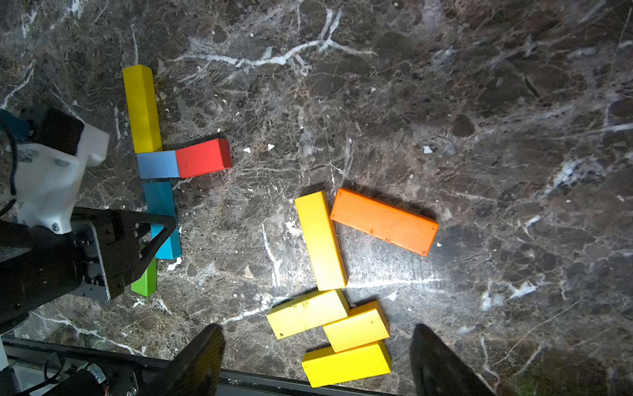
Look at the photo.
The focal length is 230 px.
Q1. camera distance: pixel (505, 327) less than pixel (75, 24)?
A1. yes

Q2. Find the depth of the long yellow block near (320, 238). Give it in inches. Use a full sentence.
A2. The distance from the camera to the long yellow block near (320, 238) is 8.7 inches.

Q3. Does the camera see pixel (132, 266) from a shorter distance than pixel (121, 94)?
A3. yes

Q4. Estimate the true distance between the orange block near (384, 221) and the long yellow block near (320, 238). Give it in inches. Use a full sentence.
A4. The segment joining the orange block near (384, 221) and the long yellow block near (320, 238) has a length of 2.4 inches.

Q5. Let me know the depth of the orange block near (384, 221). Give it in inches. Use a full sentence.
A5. The z-distance from the camera to the orange block near (384, 221) is 7.9 inches.

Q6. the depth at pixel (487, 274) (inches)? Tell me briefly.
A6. Measured from the camera, pixel (487, 274) is 7.7 inches away.

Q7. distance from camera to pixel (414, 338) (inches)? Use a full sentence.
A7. Seen from the camera, pixel (414, 338) lies at a depth of 3.6 inches.

